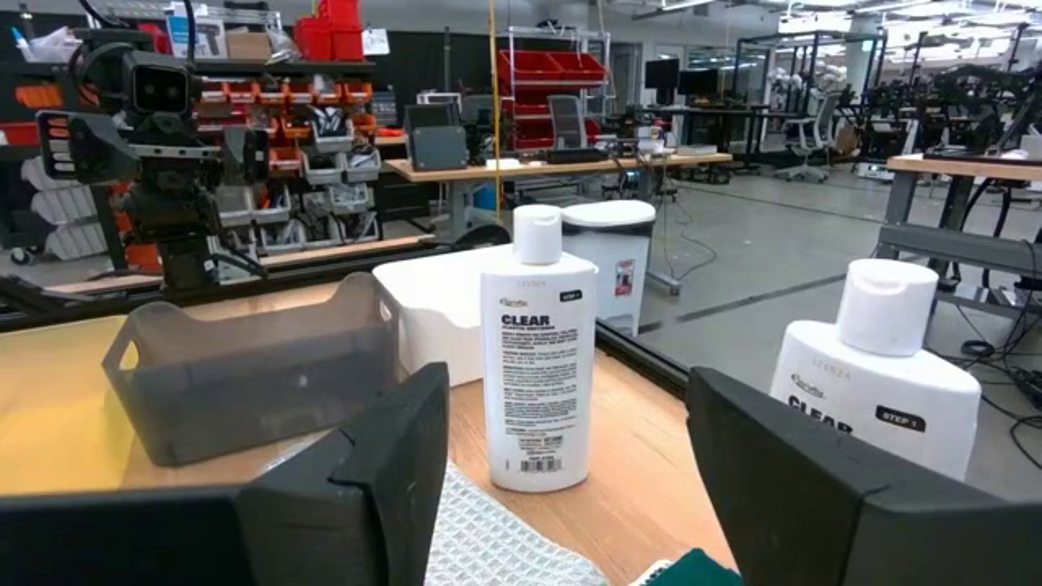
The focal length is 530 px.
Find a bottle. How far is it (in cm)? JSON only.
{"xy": [538, 285], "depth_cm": 28.9}
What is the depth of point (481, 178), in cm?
240.0
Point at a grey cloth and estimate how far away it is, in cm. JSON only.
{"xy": [490, 552], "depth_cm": 28.7}
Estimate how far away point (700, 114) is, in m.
5.50
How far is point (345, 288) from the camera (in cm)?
50.5
